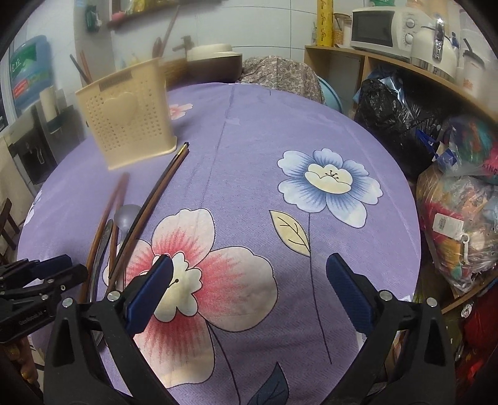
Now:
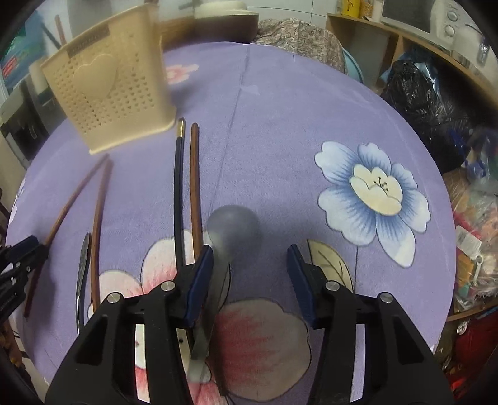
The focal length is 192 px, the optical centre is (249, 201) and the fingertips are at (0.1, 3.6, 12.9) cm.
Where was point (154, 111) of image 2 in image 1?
[161, 138]
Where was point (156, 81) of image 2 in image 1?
[163, 115]
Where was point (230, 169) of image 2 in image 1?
[217, 173]
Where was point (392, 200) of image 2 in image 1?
[342, 184]
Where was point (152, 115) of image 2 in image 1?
[160, 140]
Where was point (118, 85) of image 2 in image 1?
[136, 116]
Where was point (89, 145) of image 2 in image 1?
[108, 162]
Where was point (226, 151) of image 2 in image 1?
[214, 163]
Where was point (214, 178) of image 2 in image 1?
[205, 179]
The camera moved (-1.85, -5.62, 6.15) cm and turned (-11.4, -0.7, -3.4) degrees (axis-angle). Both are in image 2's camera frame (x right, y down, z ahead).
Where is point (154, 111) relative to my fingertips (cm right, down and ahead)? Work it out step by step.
Same point in image 1: (161, 138)
Lens distortion: too large to triangulate
Estimated depth ≈ 18.0 cm
Right of the camera ≈ -10.7 cm
Down from the camera ≈ -10.1 cm
From the fingertips = (right, down, depth) − fingertips = (-10.7, -10.1, 18.0) − (0.1, 3.6, 12.9) = (-10.8, -13.7, 5.1) cm
Is that point where the fingertips would close? no
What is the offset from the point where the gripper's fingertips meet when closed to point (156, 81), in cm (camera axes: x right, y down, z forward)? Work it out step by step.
Same point in image 1: (163, 115)
Lens distortion: too large to triangulate
Estimated depth ≈ 15.2 cm
Right of the camera ≈ -9.6 cm
Down from the camera ≈ -12.3 cm
From the fingertips = (right, down, depth) − fingertips = (-9.6, -12.3, 15.2) − (0.1, 3.6, 12.9) = (-9.7, -15.9, 2.3) cm
Is that point where the fingertips would close? no
